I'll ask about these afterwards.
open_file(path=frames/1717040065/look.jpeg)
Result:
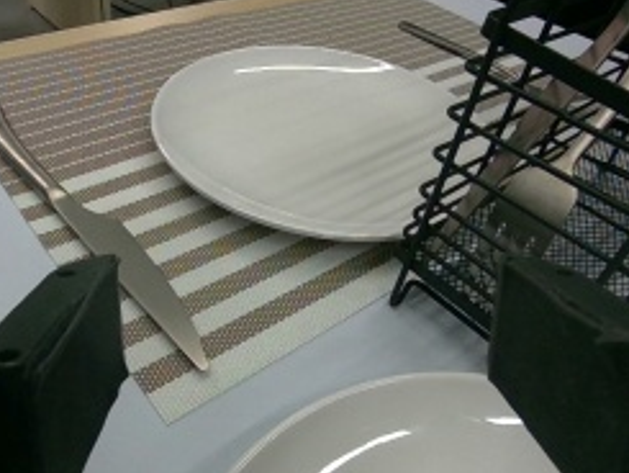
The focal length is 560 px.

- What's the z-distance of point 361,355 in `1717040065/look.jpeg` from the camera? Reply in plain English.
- Roughly 232 millimeters from the viewpoint.
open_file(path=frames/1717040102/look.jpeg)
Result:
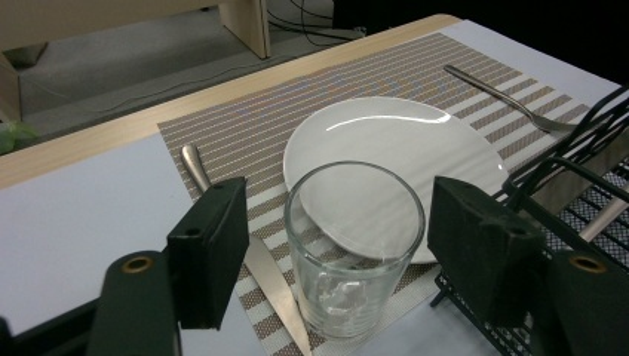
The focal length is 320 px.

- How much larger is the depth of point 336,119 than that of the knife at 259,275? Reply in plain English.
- Depth difference is 107 millimeters.
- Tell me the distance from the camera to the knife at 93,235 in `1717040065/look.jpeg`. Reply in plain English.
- About 251 millimeters from the camera.
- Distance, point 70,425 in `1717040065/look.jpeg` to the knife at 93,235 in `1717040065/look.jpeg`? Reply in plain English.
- They're about 192 millimeters apart.
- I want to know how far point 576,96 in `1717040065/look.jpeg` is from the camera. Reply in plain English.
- That's 223 millimeters.
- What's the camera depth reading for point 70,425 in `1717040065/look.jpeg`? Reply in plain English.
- Around 73 millimeters.
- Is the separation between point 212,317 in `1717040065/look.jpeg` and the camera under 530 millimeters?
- Yep
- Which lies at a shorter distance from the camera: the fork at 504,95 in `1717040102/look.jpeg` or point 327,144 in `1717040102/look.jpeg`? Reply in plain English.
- Point 327,144 in `1717040102/look.jpeg` is closer to the camera.
